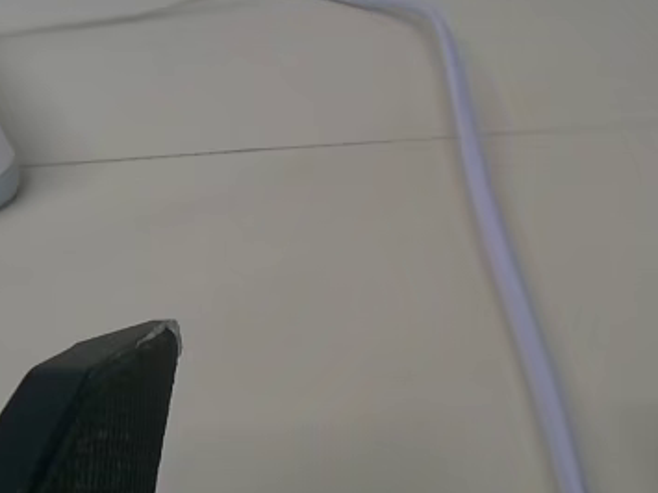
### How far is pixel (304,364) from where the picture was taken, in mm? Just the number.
159

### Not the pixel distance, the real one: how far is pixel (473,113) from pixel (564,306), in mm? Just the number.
76

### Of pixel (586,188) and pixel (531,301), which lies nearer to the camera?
pixel (531,301)

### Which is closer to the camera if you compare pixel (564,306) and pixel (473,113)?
pixel (564,306)

